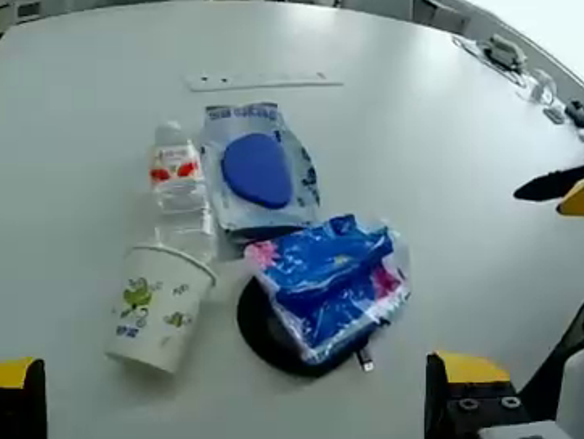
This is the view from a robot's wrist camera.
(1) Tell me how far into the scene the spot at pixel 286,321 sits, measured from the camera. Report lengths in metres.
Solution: Its depth is about 0.235 metres.
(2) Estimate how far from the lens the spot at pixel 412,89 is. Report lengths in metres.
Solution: Roughly 0.694 metres from the viewpoint.
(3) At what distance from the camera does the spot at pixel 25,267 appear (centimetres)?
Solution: 24.6 centimetres.
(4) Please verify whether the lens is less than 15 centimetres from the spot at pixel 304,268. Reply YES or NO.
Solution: NO
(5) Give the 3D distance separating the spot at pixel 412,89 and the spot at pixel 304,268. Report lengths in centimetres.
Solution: 59.4 centimetres
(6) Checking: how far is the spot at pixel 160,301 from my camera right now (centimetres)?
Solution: 20.9 centimetres, roughly.
